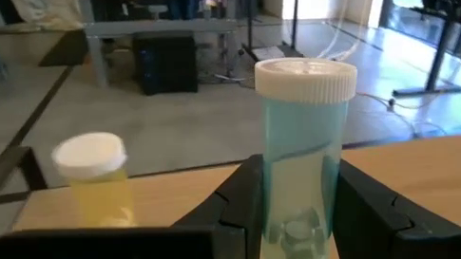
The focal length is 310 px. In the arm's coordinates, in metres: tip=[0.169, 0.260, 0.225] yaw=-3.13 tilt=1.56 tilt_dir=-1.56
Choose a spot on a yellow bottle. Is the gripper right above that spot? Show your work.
Yellow bottle: pixel (94, 175)
Where the gripper would land: (296, 175)
Offset right in the image ≈ -0.084 m
Offset up in the image ≈ 0.018 m
Image right, in the arm's axes = (cos(yaw), sin(yaw)) = (cos(-3.13), sin(-3.13)) = (-1.000, -0.012)
Image up, in the arm's axes = (-sin(yaw), cos(yaw)) = (0.012, -1.000)
Move = offset right × image right + offset up × image up = -0.084 × (-1.000, -0.012) + 0.018 × (0.012, -1.000) = (0.084, -0.017) m
New position = tip + move = (0.169, 0.260) + (0.084, -0.017) = (0.253, 0.243) m
Distance to move = √(0.084² + (-0.017)²) = 0.086 m
Lined up (within 0.02 m)? 0.086 ≥ 0.02, so no
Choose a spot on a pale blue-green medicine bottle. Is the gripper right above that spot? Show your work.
Pale blue-green medicine bottle: pixel (300, 157)
Where the gripper would land: (296, 175)
Offset right in the image ≈ -0.003 m
Offset up in the image ≈ -0.020 m (measured parallel to the ground, though from here the point appears above the landing spot)
Image right, in the arm's axes = (cos(yaw), sin(yaw)) = (cos(-3.13), sin(-3.13)) = (-1.000, -0.012)
Image up, in the arm's axes = (-sin(yaw), cos(yaw)) = (0.012, -1.000)
Move = offset right × image right + offset up × image up = -0.003 × (-1.000, -0.012) + (-0.020) × (0.012, -1.000) = (0.003, 0.020) m
New position = tip + move = (0.169, 0.260) + (0.003, 0.020) = (0.172, 0.280) m
Distance to move = √(0.003² + 0.020²) = 0.02022 m
Lined up (within 0.02 m)? 0.02022 ≥ 0.02, so no
